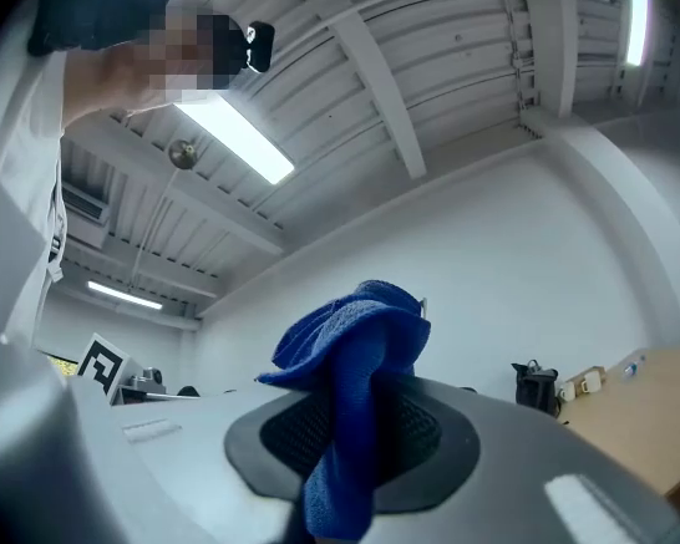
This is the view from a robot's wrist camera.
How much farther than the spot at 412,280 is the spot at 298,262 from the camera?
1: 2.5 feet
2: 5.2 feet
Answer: 1: 2.5 feet
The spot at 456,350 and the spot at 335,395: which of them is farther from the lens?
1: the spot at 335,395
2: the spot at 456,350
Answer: 2: the spot at 456,350
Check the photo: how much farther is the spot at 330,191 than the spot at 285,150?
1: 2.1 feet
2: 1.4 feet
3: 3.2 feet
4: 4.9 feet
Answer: 2: 1.4 feet
